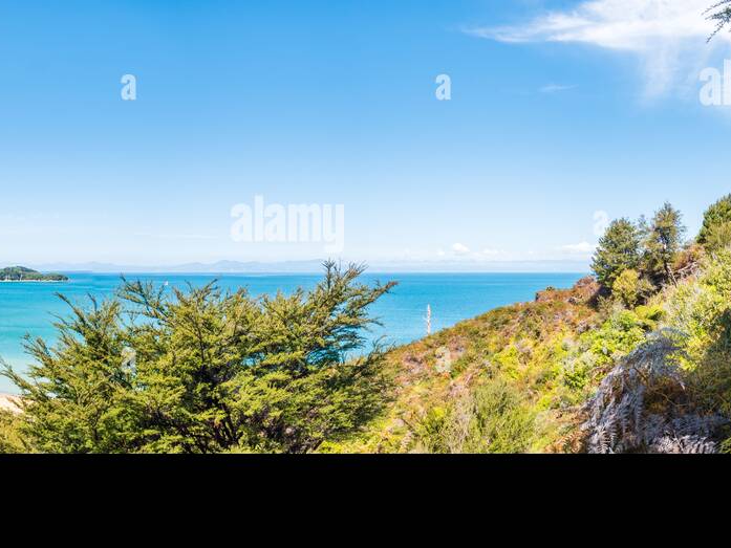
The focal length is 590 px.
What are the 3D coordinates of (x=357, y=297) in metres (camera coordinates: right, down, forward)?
(-0.26, 0.53, 13.95)

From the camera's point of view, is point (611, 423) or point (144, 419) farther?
point (144, 419)

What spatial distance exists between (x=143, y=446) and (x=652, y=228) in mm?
21064

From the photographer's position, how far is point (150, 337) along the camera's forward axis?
39.6 ft

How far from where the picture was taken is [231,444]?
11247 millimetres

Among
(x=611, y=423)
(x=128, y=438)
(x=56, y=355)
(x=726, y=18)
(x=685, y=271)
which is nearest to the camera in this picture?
(x=611, y=423)

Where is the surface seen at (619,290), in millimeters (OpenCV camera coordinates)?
(8869, 589, 22521)

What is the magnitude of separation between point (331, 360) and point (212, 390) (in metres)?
3.07

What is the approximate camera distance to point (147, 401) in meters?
10.6

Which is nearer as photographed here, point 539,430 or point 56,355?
point 539,430

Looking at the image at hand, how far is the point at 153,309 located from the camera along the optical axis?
1256 centimetres

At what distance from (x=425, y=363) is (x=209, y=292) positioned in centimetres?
1524

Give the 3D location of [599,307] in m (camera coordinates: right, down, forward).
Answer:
(8.68, 1.26, 23.85)

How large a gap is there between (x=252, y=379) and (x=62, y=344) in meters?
5.71

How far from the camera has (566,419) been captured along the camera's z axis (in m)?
6.45

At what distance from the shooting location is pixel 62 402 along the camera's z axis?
1231 cm

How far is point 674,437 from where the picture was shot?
5078 mm

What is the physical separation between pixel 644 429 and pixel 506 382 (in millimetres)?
2419

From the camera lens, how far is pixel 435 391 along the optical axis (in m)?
20.4

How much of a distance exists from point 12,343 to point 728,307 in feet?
222

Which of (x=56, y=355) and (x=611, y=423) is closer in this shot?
(x=611, y=423)

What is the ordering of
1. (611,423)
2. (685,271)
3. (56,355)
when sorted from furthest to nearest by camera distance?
(685,271) → (56,355) → (611,423)

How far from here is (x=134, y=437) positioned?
36.2ft
